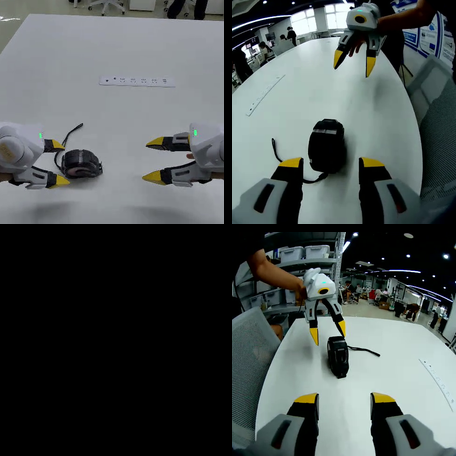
[INFO] the tape measure near <326, 145> depth: 0.126 metres.
[INFO] camera-to-pixel <291, 67> distance: 0.502 metres.
[INFO] camera-to-pixel <386, 145> distance: 0.194 metres.
[INFO] distance camera to pixel <325, 175>: 0.154 metres.
[INFO] pixel <322, 56>-to-pixel <289, 49> depth gap: 0.536 metres.
[INFO] pixel <281, 50> z distance from camera: 0.998 metres.
